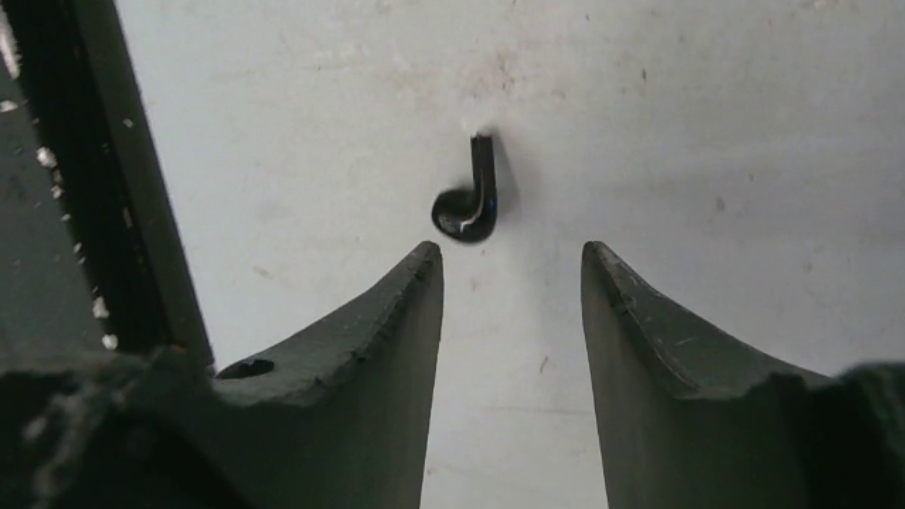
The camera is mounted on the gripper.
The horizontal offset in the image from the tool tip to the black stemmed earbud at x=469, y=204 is 1.1 cm to the left.
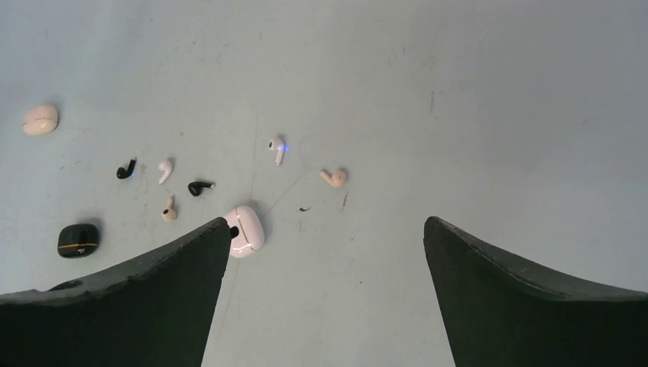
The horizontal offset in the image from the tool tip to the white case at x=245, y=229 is 8.6 cm to the left.
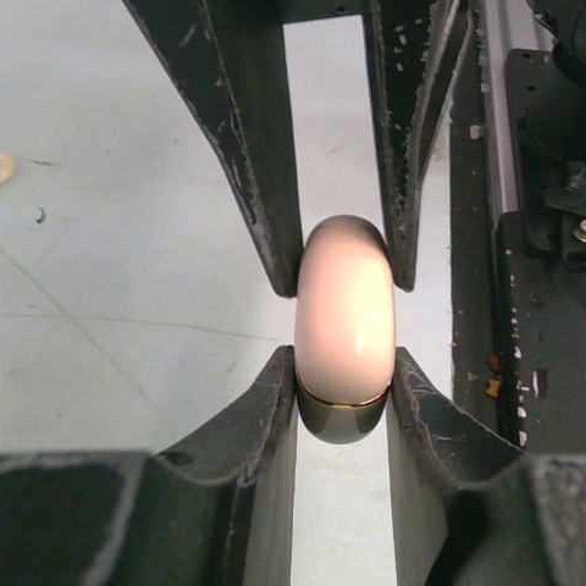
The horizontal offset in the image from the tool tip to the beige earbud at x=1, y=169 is 22.4 cm to the left.
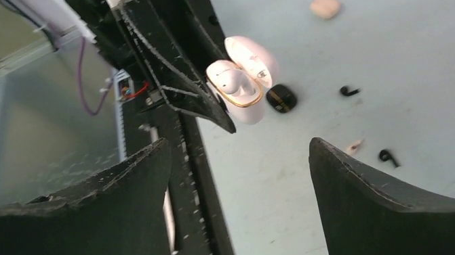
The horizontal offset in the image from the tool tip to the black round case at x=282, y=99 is 7.1 cm to the right.
